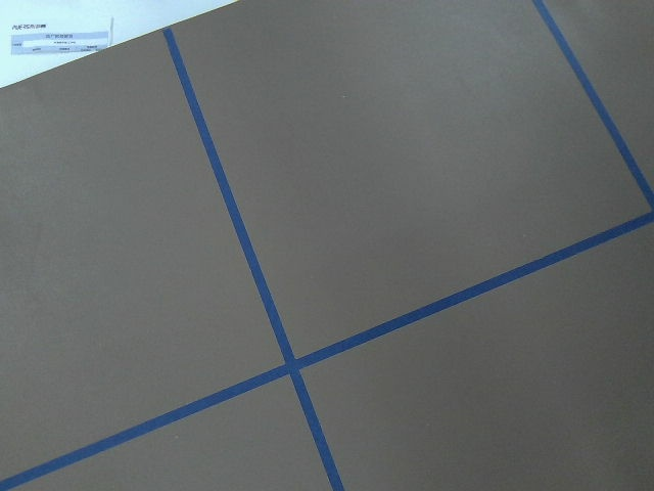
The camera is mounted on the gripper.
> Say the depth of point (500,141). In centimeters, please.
50.2 cm
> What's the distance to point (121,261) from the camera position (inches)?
19.0 in
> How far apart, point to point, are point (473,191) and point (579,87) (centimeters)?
17.0 cm
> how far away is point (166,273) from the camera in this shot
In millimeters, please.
480 mm
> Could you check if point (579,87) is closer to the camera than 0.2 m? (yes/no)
no
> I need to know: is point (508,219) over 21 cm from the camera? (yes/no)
yes
